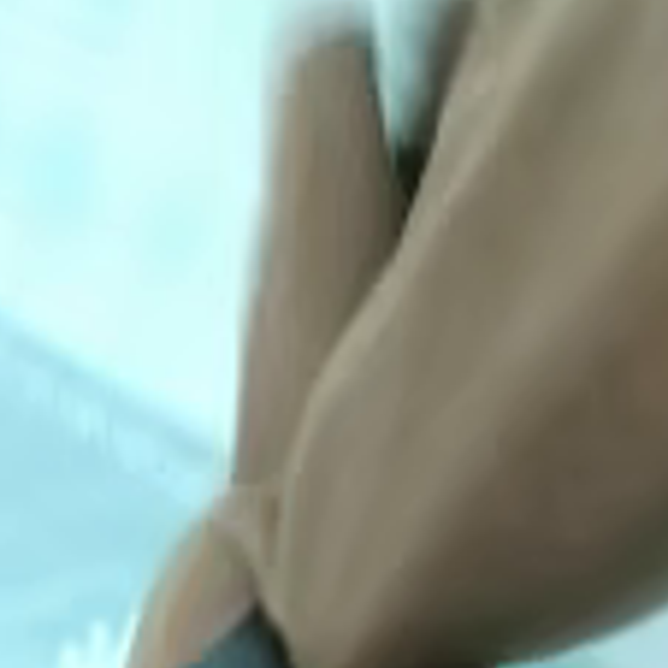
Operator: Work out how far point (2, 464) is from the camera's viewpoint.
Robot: Close to 57.4 centimetres.
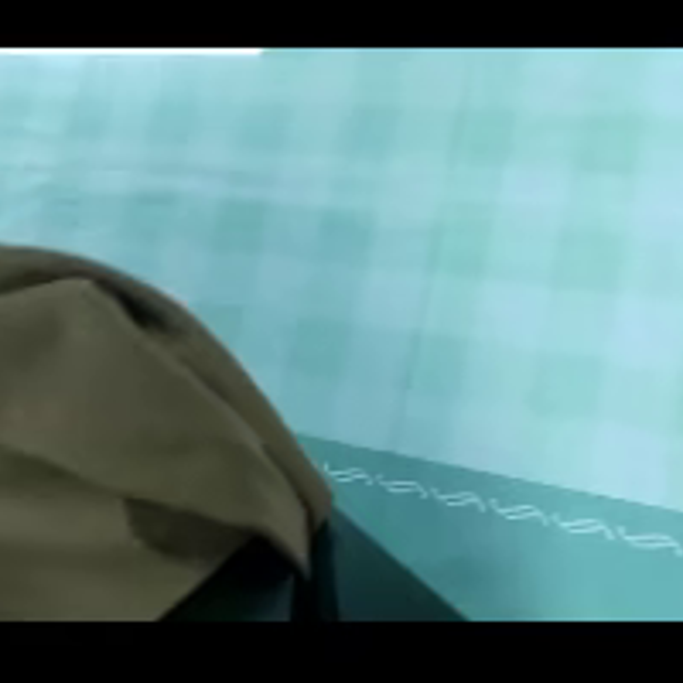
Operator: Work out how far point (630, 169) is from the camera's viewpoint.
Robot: Close to 49.9 centimetres.
